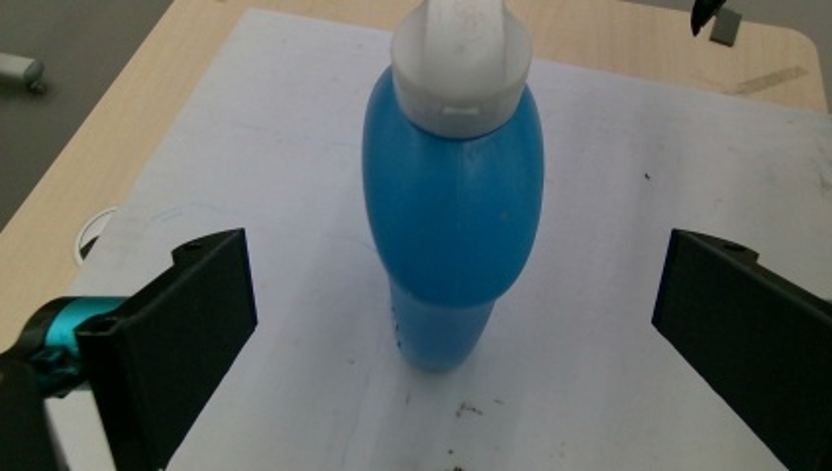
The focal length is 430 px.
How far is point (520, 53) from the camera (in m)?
0.093
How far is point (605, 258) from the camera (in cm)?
27.6
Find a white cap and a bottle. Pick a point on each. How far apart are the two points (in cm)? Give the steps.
White cap: pixel (460, 40), depth ≈ 9.0 cm
Bottle: pixel (452, 146), depth ≈ 10.4 cm
Offset in the image plane ≈ 2.0 cm
Depth offset = 10.4 - 9.0 = 1.4 cm
Straight-line distance = √(offset in the image plane² + depth offset²) = √(2.0² + 1.4²) = 2.4 cm
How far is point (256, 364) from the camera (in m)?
0.249
